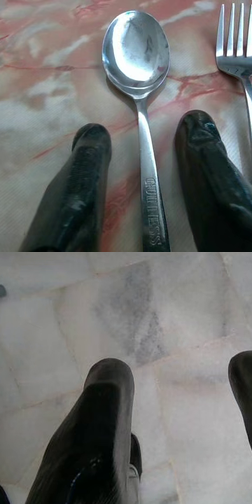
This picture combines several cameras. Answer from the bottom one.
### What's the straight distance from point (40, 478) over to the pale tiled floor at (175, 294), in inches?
26.3 inches or so.

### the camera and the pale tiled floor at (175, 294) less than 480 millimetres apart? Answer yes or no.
No.

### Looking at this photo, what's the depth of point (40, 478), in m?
About 0.065 metres.

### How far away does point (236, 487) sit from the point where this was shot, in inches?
Maybe 24.4 inches.

